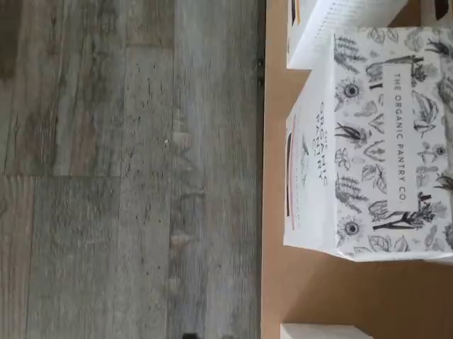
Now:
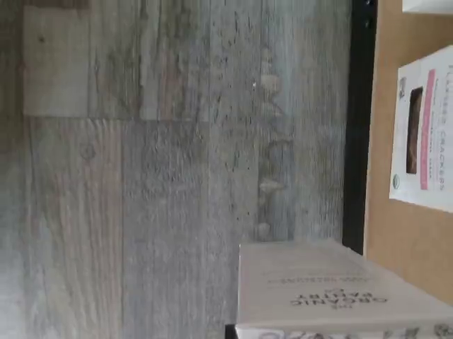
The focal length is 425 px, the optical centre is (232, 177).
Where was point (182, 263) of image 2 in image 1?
[88, 321]
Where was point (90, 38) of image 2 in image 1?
[12, 103]
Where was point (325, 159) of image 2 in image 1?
[237, 211]
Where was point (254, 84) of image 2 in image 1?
[166, 141]
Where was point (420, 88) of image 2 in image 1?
[291, 132]
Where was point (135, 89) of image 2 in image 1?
[51, 147]
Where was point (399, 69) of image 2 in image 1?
[285, 120]
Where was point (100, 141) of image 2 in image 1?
[14, 196]
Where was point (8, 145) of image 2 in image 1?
out of view
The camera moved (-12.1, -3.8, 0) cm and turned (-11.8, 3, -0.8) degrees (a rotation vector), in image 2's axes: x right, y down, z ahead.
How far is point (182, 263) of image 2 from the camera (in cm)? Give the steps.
Same point in image 1: (88, 321)
Lens distortion: small
With the camera's turn undone = (88, 321) rotated by (11.8, -3, 0.8) degrees = (69, 228)
Parallax in x = 69 - 182 = -113 px
Pixels from centre = 69 - 232 = -163 px
Depth = (focal length * move right - pixels from centre * move ahead) / parallax = (425 * (-12.1) - (-163) * 0) / (-113) = (-5142.5 - 0) / (-113) = -5142.5 / (-113) = 45.5 cm
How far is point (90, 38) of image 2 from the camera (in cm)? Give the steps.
Same point in image 1: (12, 103)
Lens distortion: small
With the camera's turn undone = (12, 103) rotated by (11.8, -3, 0.8) degrees = (-30, 1)
Parallax in x = -30 - 90 = -120 px
Pixels from centre = -30 - 232 = -262 px
Depth = (focal length * move right - pixels from centre * move ahead) / parallax = (425 * (-12.1) - (-262) * 0) / (-120) = (-5142.5 - 0) / (-120) = -5142.5 / (-120) = 42.9 cm
